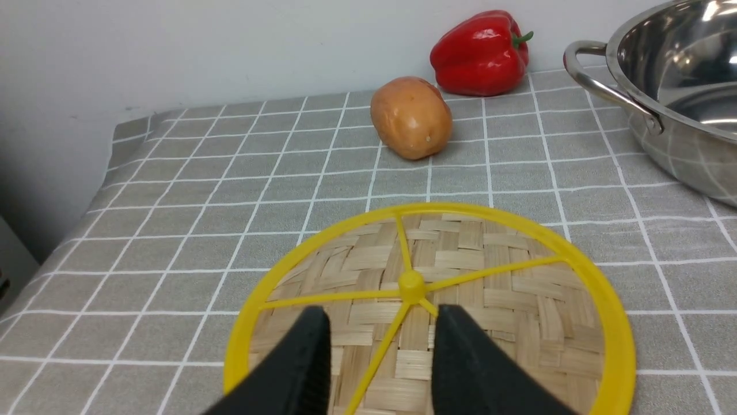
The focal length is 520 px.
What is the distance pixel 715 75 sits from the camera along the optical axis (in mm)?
429

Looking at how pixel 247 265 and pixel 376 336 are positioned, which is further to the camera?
pixel 247 265

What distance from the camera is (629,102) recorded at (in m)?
0.328

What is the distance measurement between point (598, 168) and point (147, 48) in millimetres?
452

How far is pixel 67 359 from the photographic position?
1.079 ft

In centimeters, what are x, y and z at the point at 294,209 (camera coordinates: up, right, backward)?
(0.4, -6.0, -40.9)

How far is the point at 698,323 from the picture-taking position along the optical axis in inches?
10.68

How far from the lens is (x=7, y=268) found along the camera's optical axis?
0.658 meters

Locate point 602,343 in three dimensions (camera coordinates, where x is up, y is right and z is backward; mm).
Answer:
(-63, 114, -256)

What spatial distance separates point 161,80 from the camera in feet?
1.860

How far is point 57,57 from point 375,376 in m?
0.514

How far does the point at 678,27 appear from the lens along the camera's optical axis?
0.424 metres

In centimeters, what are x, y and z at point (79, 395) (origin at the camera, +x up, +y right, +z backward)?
(-10.6, -17.0, -30.5)

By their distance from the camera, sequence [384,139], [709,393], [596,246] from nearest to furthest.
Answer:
[709,393] → [596,246] → [384,139]

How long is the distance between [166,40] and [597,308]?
1.564ft

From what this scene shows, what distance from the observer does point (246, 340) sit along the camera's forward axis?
30.6 cm

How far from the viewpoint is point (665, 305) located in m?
0.283

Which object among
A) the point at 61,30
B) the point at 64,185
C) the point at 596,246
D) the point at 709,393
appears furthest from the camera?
the point at 64,185

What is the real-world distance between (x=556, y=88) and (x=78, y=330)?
1.420 ft

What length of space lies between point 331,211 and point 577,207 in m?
0.176

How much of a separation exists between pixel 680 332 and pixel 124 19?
1.786 ft

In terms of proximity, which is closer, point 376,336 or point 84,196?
point 376,336

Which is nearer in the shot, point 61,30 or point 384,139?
point 384,139
